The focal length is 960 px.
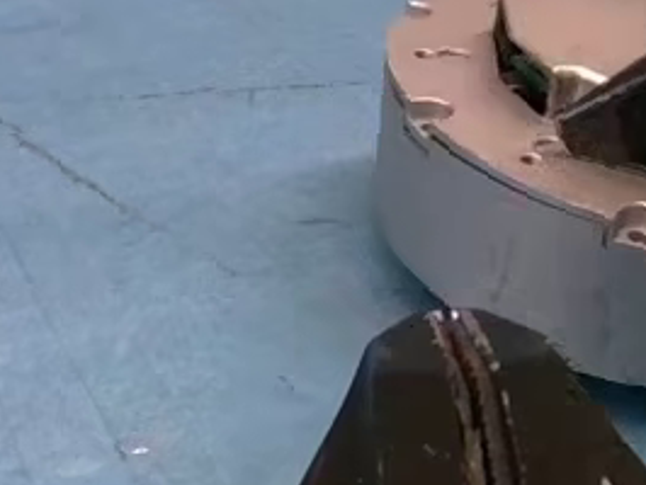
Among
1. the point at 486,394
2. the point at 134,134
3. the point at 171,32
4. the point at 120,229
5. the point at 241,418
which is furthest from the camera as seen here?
the point at 171,32

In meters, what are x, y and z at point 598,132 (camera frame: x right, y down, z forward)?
(0.037, -0.015, 0.126)

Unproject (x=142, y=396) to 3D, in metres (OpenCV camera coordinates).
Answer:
(-0.025, 0.021, 0.131)

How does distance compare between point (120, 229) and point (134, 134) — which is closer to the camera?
point (120, 229)

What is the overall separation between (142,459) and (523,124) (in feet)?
0.230

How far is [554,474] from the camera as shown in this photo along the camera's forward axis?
6.8 cm

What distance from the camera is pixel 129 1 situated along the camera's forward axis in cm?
25.9

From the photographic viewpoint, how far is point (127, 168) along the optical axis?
18.3cm

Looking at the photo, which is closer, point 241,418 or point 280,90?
point 241,418

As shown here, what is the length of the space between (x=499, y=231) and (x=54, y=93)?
11.8 centimetres

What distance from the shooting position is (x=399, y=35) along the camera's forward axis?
0.160 metres

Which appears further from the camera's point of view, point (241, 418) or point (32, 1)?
point (32, 1)

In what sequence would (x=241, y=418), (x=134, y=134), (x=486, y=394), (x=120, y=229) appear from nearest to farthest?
(x=486, y=394)
(x=241, y=418)
(x=120, y=229)
(x=134, y=134)

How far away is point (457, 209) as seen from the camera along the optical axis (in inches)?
5.31

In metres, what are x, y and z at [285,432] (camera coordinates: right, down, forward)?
(-0.005, 0.026, 0.127)

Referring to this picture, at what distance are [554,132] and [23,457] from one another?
0.083 metres

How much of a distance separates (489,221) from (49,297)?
6.8cm

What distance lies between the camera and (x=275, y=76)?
0.222 m

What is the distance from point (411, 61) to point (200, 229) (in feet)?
0.154

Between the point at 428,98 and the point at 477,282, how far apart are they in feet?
0.094

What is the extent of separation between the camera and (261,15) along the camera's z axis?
0.834 ft

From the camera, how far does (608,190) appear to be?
0.403 feet

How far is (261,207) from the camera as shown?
174 mm
